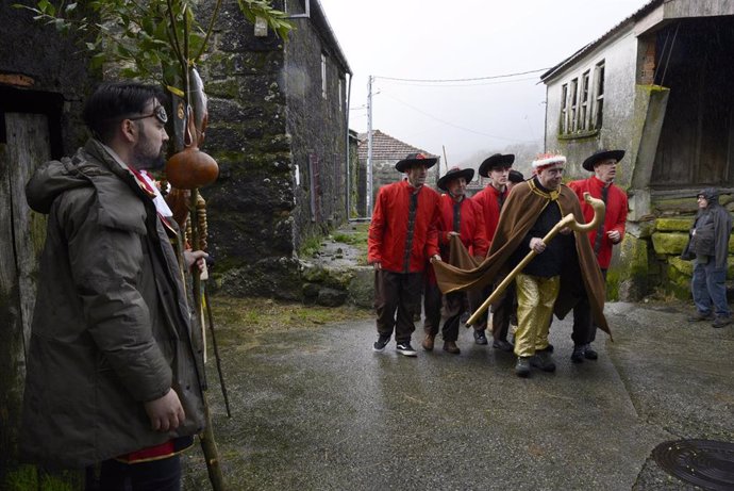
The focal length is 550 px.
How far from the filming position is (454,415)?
4133 mm

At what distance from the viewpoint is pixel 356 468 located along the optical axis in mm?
3350

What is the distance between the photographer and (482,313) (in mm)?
5770

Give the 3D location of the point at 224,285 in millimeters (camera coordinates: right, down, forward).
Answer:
(-1913, 544, 7469)

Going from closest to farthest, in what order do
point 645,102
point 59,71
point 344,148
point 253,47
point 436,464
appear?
point 59,71
point 436,464
point 253,47
point 645,102
point 344,148

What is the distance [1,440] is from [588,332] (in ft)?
15.8

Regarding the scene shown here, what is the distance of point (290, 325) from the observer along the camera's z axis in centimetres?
673

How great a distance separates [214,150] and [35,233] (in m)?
4.81

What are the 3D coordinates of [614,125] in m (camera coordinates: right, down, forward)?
(4.56, -2.22, 10.23)

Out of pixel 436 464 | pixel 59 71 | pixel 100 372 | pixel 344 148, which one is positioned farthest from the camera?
pixel 344 148

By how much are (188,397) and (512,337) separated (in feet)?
16.4

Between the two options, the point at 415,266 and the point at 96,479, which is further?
the point at 415,266

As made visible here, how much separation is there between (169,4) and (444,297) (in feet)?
13.5

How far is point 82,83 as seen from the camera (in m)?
2.94

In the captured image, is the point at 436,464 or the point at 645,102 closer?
the point at 436,464

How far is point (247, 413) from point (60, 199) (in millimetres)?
2709

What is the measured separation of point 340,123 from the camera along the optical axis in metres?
15.4

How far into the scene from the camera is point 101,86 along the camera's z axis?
2.00m

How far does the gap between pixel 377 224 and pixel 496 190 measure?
5.24ft

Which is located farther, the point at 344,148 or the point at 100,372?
the point at 344,148

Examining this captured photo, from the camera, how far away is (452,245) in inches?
229

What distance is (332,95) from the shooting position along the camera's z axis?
45.1ft

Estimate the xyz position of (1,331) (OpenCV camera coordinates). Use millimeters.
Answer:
(-1679, 396, 2549)
